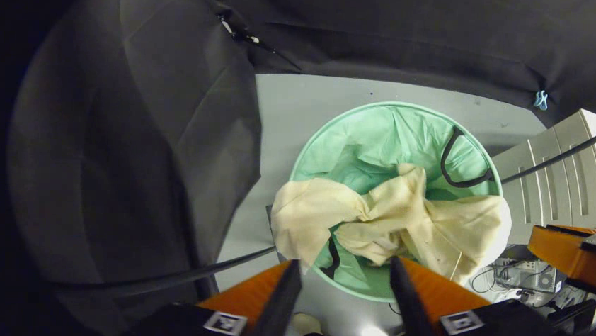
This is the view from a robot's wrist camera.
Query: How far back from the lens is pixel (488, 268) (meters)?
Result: Roughly 0.625m
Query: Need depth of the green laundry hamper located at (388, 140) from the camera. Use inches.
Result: Roughly 20.2in
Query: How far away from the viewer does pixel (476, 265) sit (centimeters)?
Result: Roughly 26.6cm
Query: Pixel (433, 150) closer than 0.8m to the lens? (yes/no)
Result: Yes
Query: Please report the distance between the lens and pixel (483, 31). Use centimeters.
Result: Roughly 46.8cm
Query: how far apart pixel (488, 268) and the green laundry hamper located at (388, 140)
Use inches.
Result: Roughly 32.5in
